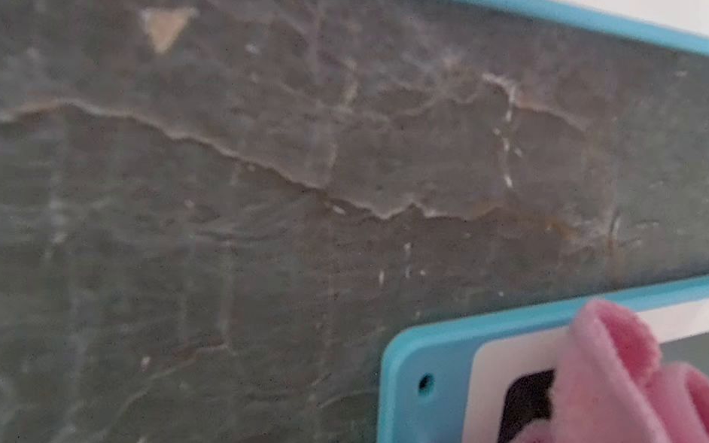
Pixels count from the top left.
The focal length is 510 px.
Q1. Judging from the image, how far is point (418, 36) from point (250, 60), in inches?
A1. 0.9 inches.

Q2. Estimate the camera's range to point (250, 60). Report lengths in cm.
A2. 6.5 centimetres.

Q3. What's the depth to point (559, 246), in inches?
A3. 3.6 inches.

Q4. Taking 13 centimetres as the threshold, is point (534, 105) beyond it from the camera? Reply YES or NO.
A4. NO.

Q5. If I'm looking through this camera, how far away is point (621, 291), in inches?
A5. 4.0 inches.

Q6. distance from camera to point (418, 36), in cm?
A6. 7.1 centimetres.

